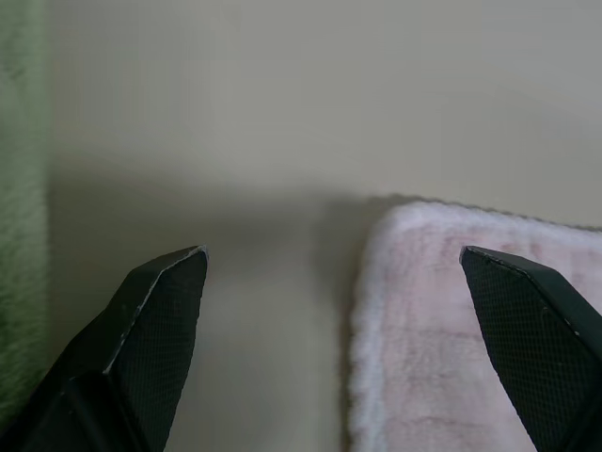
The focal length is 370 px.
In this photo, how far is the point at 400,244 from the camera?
0.128 meters

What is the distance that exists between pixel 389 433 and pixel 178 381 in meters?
0.070

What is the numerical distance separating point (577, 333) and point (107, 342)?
0.077 meters

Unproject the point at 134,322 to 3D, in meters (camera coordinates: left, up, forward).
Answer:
(0.028, -0.016, 0.062)

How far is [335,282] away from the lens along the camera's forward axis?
117 mm

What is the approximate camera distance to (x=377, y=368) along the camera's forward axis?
0.370 feet

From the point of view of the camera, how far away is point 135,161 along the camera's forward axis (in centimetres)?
10.1

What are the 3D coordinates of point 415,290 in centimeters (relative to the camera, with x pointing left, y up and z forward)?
(-3.9, -2.2, 12.4)

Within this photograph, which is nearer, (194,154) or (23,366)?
(23,366)

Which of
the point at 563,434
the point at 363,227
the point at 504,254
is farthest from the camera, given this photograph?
the point at 363,227

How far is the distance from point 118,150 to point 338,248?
0.230ft

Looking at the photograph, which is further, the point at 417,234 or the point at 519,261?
the point at 417,234

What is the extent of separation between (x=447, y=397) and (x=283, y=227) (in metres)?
0.076

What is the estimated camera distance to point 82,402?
55 mm

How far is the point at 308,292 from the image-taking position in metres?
0.113

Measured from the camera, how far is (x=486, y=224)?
14.6 cm

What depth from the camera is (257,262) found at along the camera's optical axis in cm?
10.9
